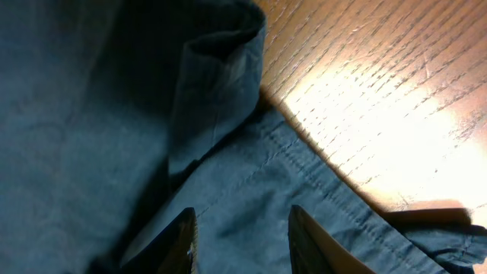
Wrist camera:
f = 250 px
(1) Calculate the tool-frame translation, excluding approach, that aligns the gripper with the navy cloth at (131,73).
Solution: Left: 0.055 metres, up: 0.049 metres.
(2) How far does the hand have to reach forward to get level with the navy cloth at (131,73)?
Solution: Approx. 0.051 metres.
